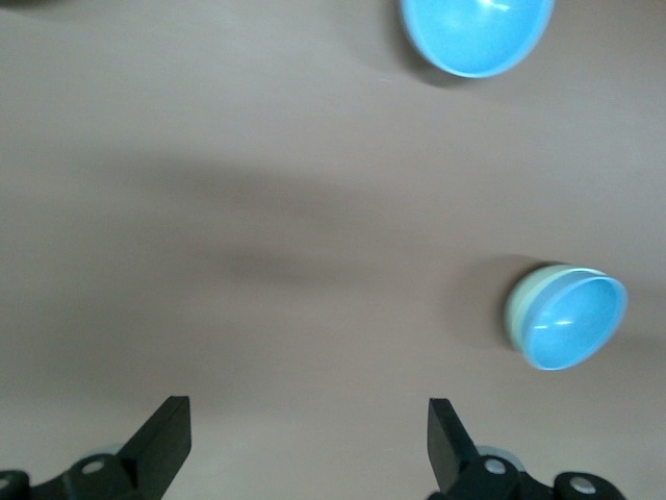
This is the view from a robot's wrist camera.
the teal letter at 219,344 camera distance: teal letter not found
viewer distance to the blue bowl at 571,321: 21.0 in
